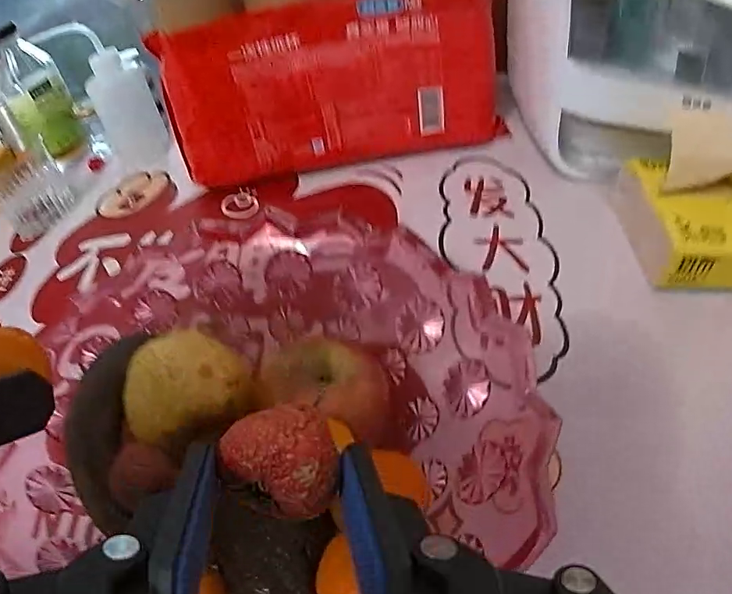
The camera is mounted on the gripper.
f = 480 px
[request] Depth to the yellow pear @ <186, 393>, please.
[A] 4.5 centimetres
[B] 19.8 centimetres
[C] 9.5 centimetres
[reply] B
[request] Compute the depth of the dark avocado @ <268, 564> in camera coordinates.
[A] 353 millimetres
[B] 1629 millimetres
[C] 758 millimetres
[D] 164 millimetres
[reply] D
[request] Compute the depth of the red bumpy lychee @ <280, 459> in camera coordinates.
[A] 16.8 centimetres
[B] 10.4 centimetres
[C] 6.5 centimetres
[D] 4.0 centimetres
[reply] B
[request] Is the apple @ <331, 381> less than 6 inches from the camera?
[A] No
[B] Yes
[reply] A
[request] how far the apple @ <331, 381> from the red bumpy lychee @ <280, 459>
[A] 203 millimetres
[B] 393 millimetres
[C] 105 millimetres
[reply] C
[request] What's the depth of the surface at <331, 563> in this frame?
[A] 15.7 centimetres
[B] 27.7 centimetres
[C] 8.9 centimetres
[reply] A
